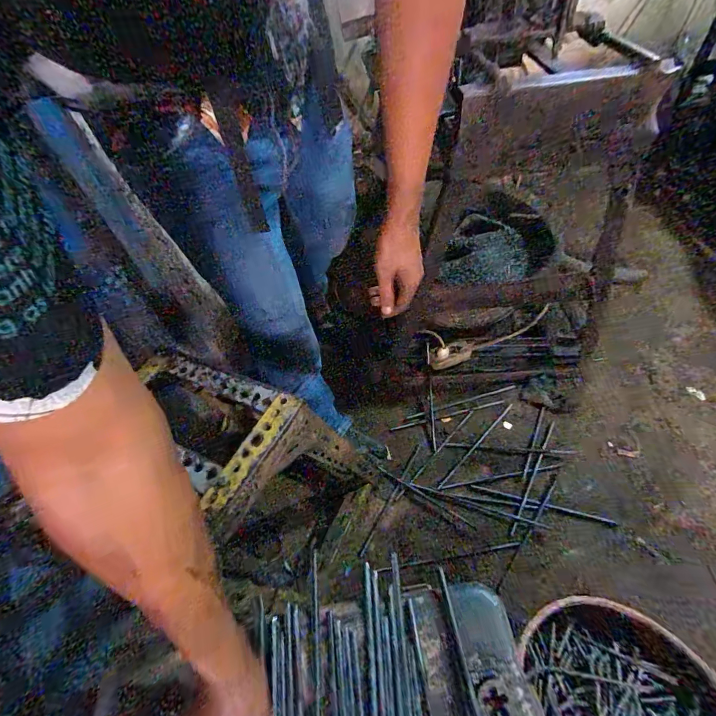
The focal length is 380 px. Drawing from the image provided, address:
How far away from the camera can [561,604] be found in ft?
1.957

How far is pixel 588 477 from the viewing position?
877 mm

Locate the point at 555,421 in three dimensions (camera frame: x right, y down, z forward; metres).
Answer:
(0.505, 0.163, 0.959)

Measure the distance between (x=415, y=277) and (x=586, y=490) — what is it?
0.716 metres

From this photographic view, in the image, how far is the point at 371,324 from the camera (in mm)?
1059

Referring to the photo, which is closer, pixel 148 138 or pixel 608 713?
pixel 148 138

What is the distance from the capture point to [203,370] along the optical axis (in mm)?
517

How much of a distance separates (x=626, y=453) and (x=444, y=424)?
0.423 m

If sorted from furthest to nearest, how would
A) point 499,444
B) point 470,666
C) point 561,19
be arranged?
1. point 499,444
2. point 561,19
3. point 470,666

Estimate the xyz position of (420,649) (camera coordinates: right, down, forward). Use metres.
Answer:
(0.071, 0.333, 0.430)

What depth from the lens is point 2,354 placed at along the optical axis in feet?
0.545

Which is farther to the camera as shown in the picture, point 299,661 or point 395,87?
point 299,661

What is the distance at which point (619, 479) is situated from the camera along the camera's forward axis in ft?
2.818

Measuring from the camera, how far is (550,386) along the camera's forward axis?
1.008 metres

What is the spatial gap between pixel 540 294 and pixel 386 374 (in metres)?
0.505

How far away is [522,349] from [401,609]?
0.819 metres

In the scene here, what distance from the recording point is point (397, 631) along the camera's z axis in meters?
0.442

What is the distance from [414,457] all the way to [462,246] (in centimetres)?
67.5

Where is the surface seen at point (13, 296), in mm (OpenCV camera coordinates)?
(-152, -27, 165)

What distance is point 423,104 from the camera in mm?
367

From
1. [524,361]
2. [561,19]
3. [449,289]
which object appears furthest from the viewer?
[449,289]

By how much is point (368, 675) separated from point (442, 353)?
74.6 cm

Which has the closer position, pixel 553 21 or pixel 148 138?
pixel 148 138
